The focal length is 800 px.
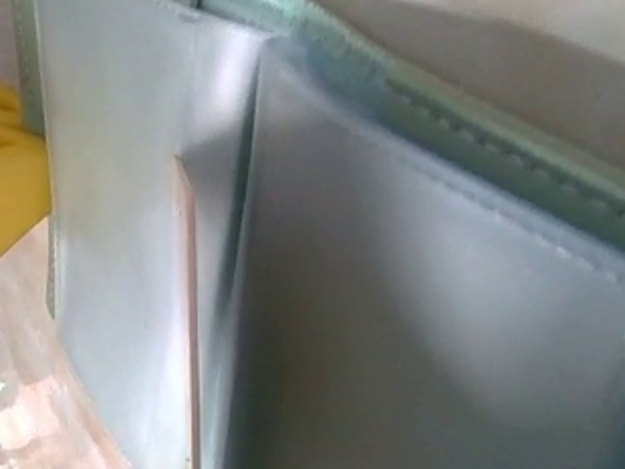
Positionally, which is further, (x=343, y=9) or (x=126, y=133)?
(x=126, y=133)

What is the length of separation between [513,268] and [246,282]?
2.04 inches

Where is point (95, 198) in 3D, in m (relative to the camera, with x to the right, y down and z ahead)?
(-0.043, -0.007, 0.154)

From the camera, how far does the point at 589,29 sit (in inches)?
3.18

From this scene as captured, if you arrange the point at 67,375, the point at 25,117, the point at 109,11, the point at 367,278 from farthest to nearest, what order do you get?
the point at 67,375 → the point at 25,117 → the point at 109,11 → the point at 367,278

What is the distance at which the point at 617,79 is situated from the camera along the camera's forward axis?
3.14 inches

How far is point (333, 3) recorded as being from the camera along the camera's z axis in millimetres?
106

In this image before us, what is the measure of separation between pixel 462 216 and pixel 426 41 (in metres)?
0.022

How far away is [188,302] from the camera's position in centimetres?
13.3

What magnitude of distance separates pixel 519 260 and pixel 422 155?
17 millimetres

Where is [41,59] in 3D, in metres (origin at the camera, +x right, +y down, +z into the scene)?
(-0.055, -0.036, 0.155)

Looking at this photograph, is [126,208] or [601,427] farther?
[126,208]

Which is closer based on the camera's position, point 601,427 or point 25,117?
point 601,427

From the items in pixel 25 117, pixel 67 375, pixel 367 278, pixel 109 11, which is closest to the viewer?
pixel 367 278

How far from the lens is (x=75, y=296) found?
172mm

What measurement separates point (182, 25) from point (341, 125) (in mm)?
36

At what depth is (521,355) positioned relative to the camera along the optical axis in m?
0.085

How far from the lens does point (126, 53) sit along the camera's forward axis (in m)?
0.134

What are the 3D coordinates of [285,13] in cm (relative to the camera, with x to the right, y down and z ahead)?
(-0.4, -3.0, 10.9)

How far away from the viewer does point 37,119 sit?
16.5 centimetres

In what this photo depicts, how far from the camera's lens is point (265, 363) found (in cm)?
12.6

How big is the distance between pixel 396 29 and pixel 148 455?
0.105 metres

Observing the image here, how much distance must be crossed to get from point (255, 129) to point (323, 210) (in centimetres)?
1.8
